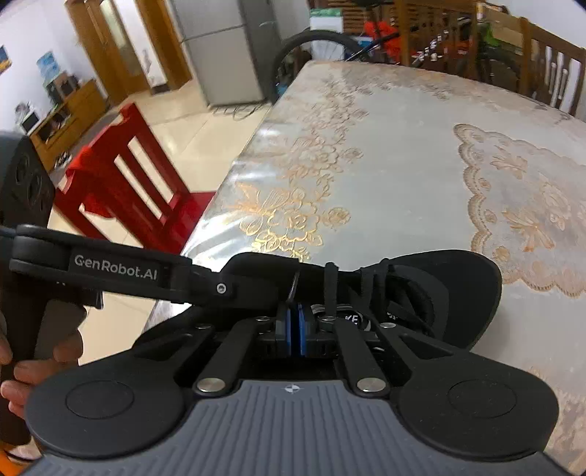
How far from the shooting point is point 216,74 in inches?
70.13

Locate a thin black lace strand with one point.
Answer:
(294, 287)

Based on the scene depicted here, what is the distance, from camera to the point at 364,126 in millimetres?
399

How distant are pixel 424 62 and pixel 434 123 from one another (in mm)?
1043

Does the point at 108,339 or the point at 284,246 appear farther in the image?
the point at 108,339

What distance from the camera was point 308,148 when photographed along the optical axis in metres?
0.385

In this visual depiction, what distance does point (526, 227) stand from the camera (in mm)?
254

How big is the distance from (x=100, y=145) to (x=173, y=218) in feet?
1.145

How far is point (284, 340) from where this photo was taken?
0.291 ft

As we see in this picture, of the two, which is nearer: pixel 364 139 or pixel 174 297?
pixel 174 297

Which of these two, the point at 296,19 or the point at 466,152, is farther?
the point at 296,19

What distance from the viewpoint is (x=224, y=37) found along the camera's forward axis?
1485mm

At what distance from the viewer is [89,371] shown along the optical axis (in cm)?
5.0

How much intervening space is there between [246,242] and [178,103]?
267.6 cm

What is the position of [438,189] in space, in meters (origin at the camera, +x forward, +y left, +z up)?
(0.308, -0.182, 0.063)

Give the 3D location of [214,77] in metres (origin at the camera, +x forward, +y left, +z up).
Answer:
(1.802, 0.621, 1.271)

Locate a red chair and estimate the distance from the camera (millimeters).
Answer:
(121, 183), 606 millimeters

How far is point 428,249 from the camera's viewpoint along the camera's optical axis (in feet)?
0.870

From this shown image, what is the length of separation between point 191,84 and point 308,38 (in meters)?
1.951
